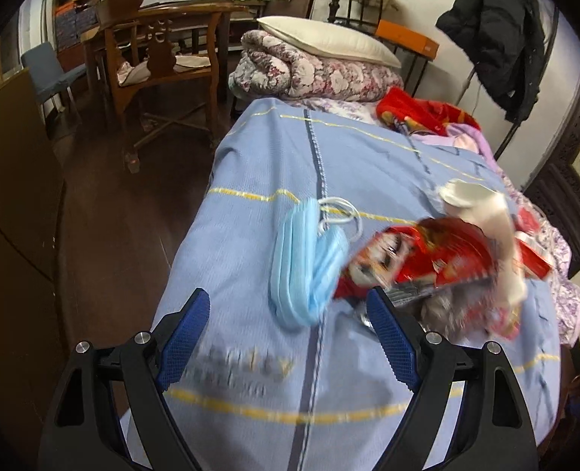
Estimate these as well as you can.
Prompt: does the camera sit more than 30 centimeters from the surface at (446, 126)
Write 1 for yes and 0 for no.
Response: 1

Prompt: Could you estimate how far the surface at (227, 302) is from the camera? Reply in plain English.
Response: Roughly 13.8 centimeters from the viewpoint.

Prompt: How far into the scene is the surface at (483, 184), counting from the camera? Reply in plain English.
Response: Approximately 28.3 centimeters.

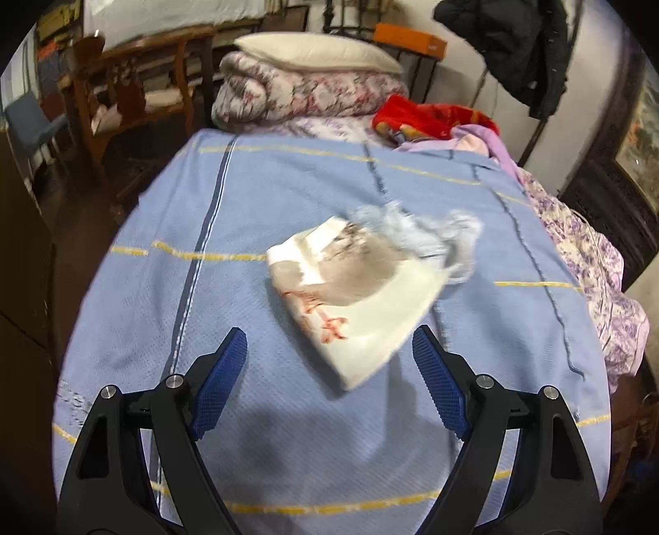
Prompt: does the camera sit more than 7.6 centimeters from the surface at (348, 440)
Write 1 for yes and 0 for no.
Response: 1

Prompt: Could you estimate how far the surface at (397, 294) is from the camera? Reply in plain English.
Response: Roughly 11.6 centimeters from the viewpoint.

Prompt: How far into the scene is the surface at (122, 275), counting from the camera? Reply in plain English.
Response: Approximately 14.3 centimeters.

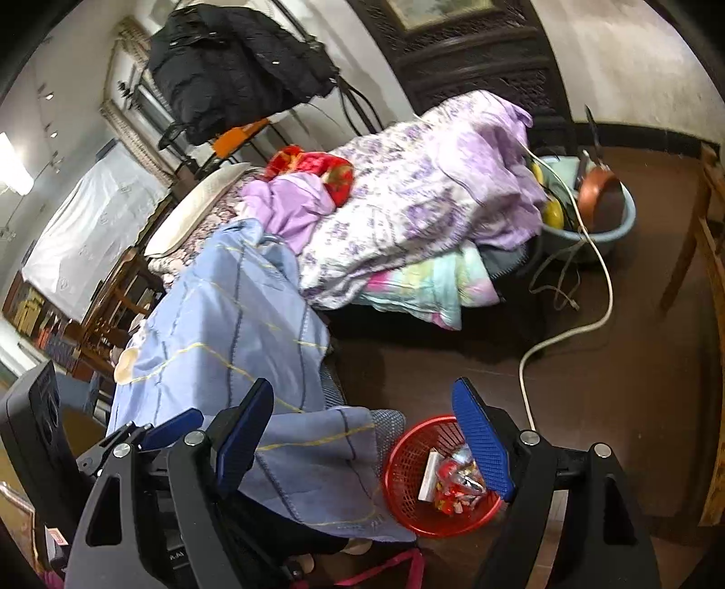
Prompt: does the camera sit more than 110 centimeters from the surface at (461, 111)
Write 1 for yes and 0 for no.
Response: 0

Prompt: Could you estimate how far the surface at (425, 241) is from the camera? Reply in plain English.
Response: Roughly 41.8 centimeters from the viewpoint.

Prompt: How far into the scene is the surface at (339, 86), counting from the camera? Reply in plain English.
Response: Approximately 88.1 centimeters.

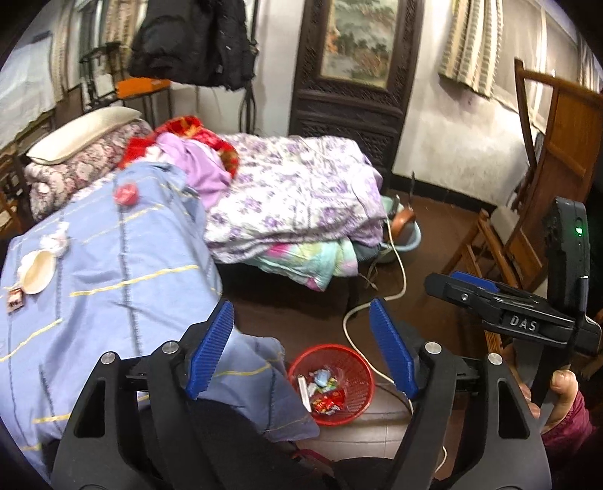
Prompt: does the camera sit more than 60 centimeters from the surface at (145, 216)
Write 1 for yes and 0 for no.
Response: 0

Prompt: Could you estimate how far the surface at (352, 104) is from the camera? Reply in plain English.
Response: Roughly 100.7 centimeters from the viewpoint.

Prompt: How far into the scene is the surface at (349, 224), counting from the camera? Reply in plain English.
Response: Approximately 56.3 centimeters.

